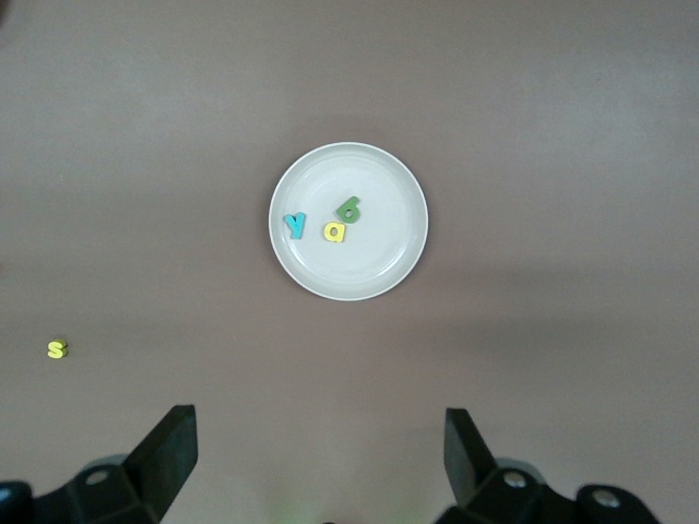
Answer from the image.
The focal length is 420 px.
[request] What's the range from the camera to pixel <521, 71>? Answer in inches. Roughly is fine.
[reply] Roughly 20 inches.
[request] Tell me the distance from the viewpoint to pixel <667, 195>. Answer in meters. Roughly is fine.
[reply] Roughly 0.55 meters.
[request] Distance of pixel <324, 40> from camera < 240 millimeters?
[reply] no
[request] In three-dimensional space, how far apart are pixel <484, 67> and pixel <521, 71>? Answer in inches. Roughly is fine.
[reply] Roughly 2 inches in a straight line.
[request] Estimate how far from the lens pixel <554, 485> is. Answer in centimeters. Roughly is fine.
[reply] 64 centimeters, roughly.
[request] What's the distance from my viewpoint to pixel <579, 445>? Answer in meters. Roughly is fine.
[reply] I'd estimate 0.62 meters.
